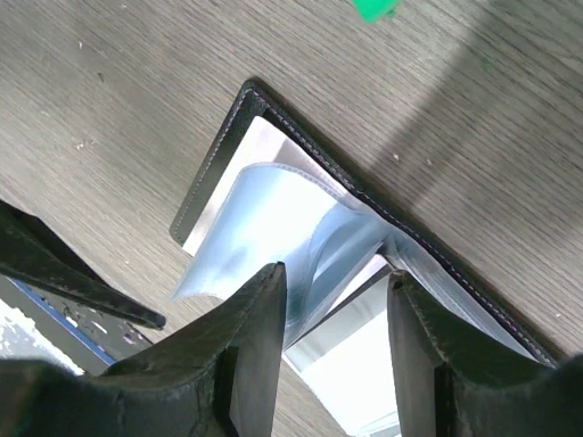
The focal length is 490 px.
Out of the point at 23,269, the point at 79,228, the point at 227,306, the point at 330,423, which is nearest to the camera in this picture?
the point at 227,306

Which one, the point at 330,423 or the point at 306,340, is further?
the point at 330,423

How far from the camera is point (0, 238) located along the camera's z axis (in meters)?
0.163

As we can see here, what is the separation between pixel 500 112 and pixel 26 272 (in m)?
0.156

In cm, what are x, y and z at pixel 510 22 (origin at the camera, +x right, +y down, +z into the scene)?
(5.9, -5.3, 12.6)

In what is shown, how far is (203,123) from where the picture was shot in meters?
0.207

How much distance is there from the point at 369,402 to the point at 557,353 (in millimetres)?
77

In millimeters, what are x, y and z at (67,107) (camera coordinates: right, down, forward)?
(-107, -54, 251)

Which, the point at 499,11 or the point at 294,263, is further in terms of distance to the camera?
the point at 294,263

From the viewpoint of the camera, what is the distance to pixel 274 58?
172mm

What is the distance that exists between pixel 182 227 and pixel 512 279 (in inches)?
5.94

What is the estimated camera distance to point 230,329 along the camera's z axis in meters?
0.096

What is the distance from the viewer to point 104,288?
17.9 centimetres

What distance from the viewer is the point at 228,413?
0.077 metres

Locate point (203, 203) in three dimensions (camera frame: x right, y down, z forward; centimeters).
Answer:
(-3.8, -0.7, 22.1)

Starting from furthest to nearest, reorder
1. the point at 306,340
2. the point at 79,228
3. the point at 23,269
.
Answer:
1. the point at 79,228
2. the point at 306,340
3. the point at 23,269

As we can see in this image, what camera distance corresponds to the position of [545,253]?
15.3 centimetres

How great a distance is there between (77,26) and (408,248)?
0.167m

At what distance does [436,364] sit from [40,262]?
0.141 meters

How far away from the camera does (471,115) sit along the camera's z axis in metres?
0.144

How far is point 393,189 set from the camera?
0.173m
